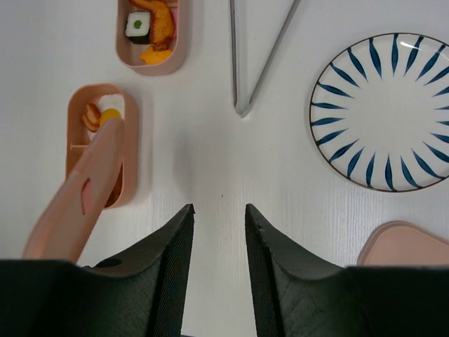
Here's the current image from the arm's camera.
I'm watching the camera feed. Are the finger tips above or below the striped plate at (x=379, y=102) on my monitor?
Below.
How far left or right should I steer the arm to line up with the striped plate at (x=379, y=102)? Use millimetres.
208 millimetres right.
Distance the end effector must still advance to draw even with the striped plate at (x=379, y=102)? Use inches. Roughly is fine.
Approx. 9 inches.
